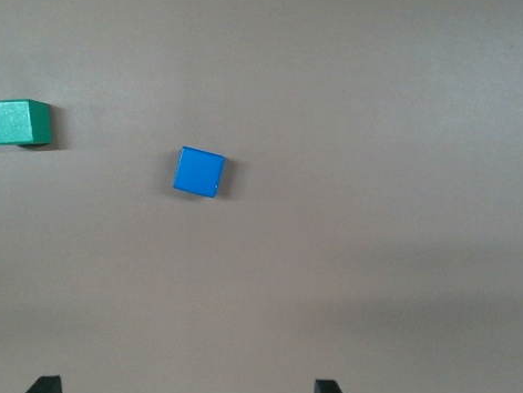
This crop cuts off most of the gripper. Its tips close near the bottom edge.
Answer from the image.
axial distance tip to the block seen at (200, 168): 12.9 inches.
